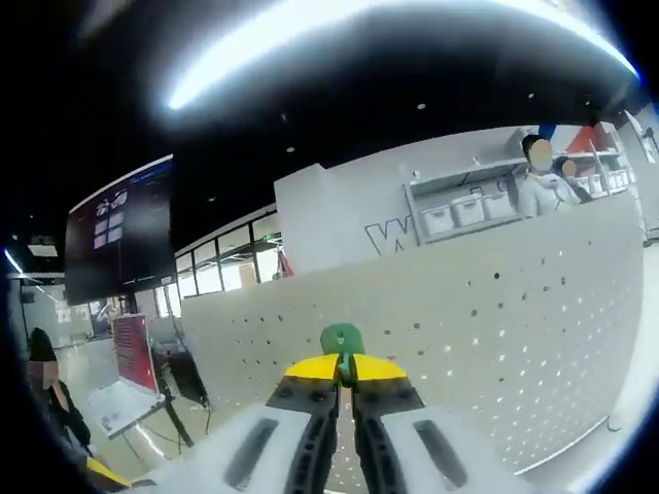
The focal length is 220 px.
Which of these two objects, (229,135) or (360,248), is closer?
(229,135)

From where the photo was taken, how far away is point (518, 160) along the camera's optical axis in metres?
1.628

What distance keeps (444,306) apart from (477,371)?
74 millimetres

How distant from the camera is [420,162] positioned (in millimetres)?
2533

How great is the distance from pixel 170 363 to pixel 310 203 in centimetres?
266.0

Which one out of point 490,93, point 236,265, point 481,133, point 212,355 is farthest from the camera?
point 236,265

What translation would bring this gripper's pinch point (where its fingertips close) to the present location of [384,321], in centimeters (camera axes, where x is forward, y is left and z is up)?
(4.8, -2.4, -0.3)

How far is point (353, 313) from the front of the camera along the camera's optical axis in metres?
0.184

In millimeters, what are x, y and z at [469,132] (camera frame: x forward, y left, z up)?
(2306, -1747, 1669)

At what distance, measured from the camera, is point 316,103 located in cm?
182.4

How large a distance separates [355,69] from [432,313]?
216.1cm

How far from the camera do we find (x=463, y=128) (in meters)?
2.328

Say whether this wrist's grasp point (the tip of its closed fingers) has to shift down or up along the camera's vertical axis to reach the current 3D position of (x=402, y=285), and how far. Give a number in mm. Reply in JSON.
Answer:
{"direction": "up", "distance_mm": 29}

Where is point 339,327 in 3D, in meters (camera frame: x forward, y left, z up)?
(0.126, 0.002, -0.045)

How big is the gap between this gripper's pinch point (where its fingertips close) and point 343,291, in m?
0.065

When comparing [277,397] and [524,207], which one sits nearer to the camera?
[277,397]

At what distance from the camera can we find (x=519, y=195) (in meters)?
2.026

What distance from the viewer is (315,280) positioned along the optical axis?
196 millimetres

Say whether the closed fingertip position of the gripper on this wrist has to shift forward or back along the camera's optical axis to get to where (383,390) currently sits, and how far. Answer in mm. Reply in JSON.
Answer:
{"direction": "back", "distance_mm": 60}

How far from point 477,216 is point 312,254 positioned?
1938 mm

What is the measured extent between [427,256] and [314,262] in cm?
257.6

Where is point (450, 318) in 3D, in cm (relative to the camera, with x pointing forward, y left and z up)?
(15.8, -8.9, -5.4)

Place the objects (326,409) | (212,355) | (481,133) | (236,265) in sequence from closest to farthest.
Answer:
1. (326,409)
2. (212,355)
3. (481,133)
4. (236,265)

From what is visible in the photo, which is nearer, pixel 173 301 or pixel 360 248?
pixel 360 248

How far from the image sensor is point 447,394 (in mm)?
154

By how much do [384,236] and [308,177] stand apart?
1284 mm

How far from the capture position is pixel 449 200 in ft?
7.593
